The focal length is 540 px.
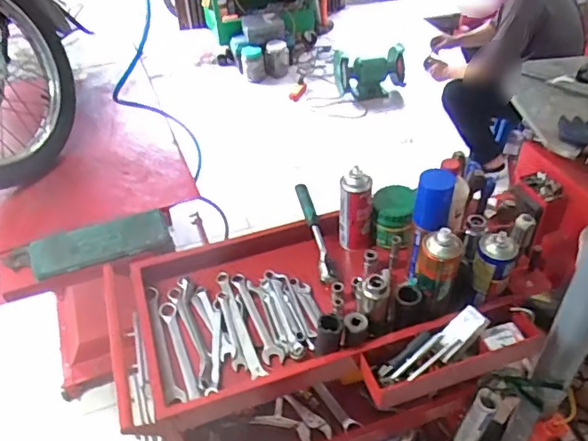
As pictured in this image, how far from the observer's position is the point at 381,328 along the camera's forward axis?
37.14 inches

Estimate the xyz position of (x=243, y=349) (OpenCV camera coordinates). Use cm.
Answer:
(-8.7, 22.4, 93.2)

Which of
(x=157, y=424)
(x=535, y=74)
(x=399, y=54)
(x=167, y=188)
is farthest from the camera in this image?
(x=399, y=54)

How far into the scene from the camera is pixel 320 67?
2870 mm

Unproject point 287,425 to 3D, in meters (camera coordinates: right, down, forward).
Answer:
(-0.013, 0.435, 1.135)

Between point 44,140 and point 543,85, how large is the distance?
4.307 feet

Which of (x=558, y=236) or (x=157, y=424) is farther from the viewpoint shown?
(x=558, y=236)

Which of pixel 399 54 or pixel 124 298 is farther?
pixel 399 54

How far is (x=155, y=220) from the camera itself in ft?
3.888

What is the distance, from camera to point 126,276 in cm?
104.9

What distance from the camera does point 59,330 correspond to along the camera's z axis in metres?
1.614

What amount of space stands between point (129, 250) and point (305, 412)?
19.92 inches

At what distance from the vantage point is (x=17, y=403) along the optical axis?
1.519m

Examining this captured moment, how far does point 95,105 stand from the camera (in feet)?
5.225

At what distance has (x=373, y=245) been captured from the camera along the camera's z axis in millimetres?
1099

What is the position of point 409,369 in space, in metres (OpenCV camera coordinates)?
(0.189, 0.243, 0.867)

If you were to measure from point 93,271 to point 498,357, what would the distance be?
79.1cm

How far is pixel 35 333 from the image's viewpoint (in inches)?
63.57

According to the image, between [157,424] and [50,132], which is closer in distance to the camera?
[157,424]

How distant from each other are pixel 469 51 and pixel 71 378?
69.95 inches

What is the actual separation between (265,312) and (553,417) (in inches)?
24.77

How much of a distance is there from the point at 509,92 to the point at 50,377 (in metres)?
1.747

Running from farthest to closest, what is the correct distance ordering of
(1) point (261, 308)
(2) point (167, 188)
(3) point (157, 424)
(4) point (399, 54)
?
(4) point (399, 54) > (2) point (167, 188) > (1) point (261, 308) > (3) point (157, 424)
